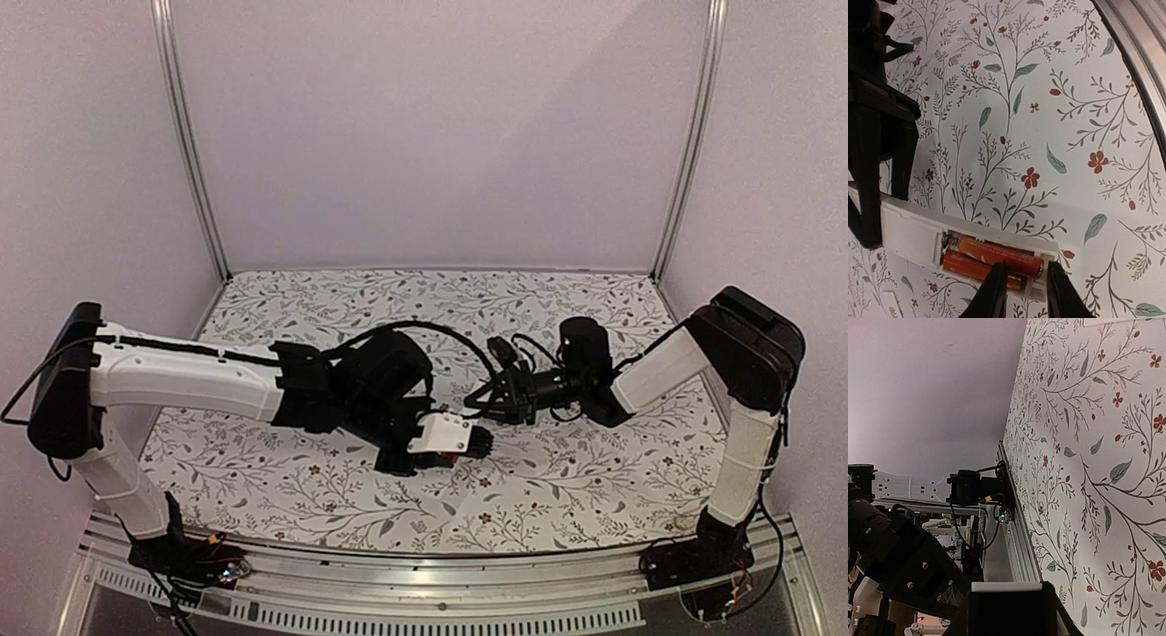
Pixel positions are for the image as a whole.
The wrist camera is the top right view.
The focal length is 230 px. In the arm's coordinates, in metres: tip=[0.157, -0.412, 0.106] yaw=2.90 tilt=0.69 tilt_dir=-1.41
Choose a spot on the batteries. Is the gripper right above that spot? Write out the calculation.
Batteries: at (991, 255)
Going straight down, the gripper lands at: (1029, 270)
Gap right in the image ≈ -0.019 m
Gap up in the image ≈ 0.006 m
Image right, in the arm's axes = (cos(yaw), sin(yaw)) = (cos(2.90), sin(2.90)) = (-0.971, 0.239)
Image up, in the arm's axes = (-sin(yaw), cos(yaw)) = (-0.239, -0.971)
Move = gap right × image right + gap up × image up = -0.019 × (-0.971, 0.239) + 0.006 × (-0.239, -0.971) = (0.017, -0.010) m
Target = tip + move = (0.157, -0.412) + (0.017, -0.010) = (0.174, -0.422) m
Distance to move = √(0.017² + (-0.010)²) = 0.01972 m
Lined up (within 0.02 m)? 0.01972 < 0.02, so yes
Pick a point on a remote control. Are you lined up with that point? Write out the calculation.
Remote control: at (915, 231)
Going straight down, the gripper lands at: (1029, 270)
Gap right in the image ≈ -0.060 m
Gap up in the image ≈ 0.013 m
Image right, in the arm's axes = (cos(yaw), sin(yaw)) = (cos(2.90), sin(2.90)) = (-0.971, 0.239)
Image up, in the arm's axes = (-sin(yaw), cos(yaw)) = (-0.239, -0.971)
Move = gap right × image right + gap up × image up = -0.060 × (-0.971, 0.239) + 0.013 × (-0.239, -0.971) = (0.055, -0.027) m
Target = tip + move = (0.157, -0.412) + (0.055, -0.027) = (0.212, -0.439) m
Distance to move = √(0.055² + (-0.027)²) = 0.061 m
Lined up (within 0.02 m)? 0.061 ≥ 0.02, so no
